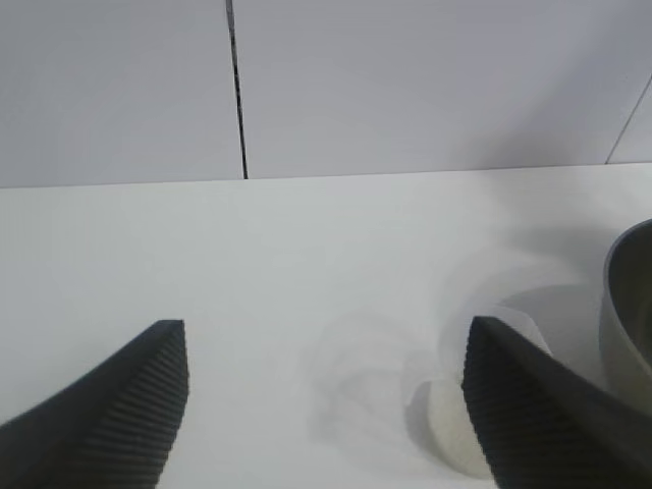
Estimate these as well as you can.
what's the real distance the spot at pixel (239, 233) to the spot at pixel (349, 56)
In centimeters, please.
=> 17.5 cm
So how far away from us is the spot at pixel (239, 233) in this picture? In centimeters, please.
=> 45.1 cm
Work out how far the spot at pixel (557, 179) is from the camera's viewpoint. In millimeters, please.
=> 535 mm
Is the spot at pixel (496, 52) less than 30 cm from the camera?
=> no
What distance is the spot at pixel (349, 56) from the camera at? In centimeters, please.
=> 43.8 cm
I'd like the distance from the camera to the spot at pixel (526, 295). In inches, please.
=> 16.5 in
